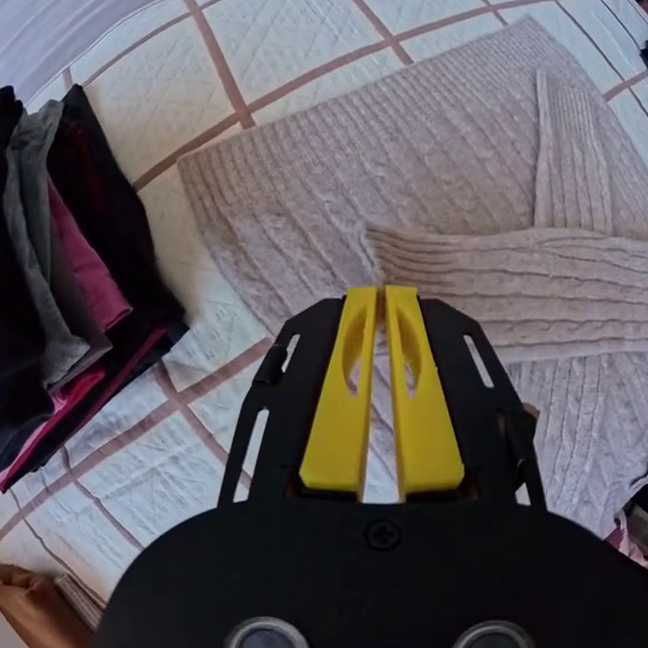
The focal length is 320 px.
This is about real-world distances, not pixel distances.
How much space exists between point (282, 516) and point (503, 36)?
18.66 inches

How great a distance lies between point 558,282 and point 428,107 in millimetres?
202

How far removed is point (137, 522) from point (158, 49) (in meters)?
0.494

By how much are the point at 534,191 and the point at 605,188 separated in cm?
12.1

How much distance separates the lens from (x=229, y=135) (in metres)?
0.245

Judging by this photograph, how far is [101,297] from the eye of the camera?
178mm

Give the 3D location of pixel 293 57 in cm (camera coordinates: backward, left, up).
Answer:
(-24.1, 3.9, 25.7)

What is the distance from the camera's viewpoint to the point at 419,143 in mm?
237

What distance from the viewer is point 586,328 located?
230 mm

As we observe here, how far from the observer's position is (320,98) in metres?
0.243

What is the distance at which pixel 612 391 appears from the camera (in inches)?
9.68

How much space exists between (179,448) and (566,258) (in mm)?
386

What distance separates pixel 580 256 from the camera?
8.89 inches

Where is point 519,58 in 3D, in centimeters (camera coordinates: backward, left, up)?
(-23.6, -21.9, 30.9)

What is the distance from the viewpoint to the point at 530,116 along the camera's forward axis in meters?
0.233

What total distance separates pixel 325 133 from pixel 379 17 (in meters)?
0.177

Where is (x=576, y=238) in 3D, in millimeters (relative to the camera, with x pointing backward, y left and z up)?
(-225, -234, 76)

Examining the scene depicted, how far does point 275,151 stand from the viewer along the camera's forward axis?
0.801 ft
